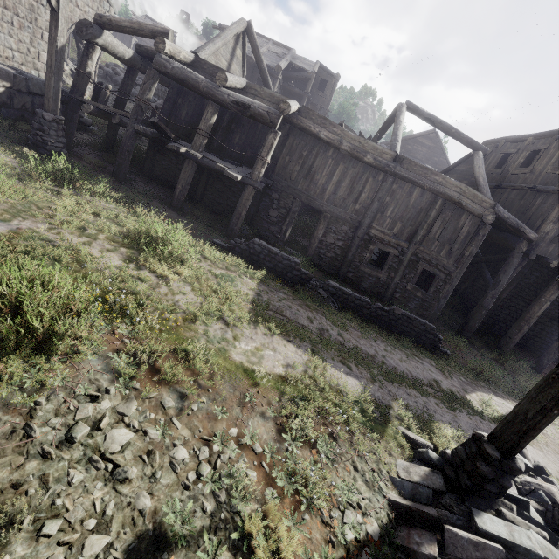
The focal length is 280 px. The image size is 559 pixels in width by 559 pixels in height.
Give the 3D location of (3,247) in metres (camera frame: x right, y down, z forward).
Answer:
(-4.68, -0.54, 4.75)

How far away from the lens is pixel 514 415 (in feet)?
14.1

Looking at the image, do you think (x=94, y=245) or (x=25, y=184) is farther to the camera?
(x=25, y=184)

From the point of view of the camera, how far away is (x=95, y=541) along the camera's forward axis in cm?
242

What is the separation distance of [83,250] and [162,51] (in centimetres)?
776

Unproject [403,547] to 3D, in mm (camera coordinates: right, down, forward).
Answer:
(1591, 3446, 3598)

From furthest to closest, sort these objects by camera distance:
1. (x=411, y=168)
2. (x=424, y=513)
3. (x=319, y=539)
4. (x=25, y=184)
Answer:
(x=411, y=168)
(x=25, y=184)
(x=424, y=513)
(x=319, y=539)

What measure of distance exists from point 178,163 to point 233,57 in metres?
7.63

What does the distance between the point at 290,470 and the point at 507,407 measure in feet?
28.6

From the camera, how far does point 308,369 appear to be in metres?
5.81

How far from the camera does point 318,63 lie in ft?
83.1

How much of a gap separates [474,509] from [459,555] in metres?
0.78

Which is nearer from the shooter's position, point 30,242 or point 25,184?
point 30,242

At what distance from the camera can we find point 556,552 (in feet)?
12.8

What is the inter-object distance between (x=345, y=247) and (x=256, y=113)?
6581mm

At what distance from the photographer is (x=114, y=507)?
2.68m

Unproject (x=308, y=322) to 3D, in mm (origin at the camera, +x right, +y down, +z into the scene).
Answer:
(803, 1187, 7672)

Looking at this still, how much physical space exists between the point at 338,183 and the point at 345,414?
9.57m

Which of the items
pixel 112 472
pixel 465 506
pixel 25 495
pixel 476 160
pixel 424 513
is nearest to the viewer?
pixel 25 495

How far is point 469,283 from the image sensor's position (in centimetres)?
1808

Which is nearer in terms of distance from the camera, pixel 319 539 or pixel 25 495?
pixel 25 495

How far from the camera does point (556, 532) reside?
4680mm

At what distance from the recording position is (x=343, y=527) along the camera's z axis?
3.46 m
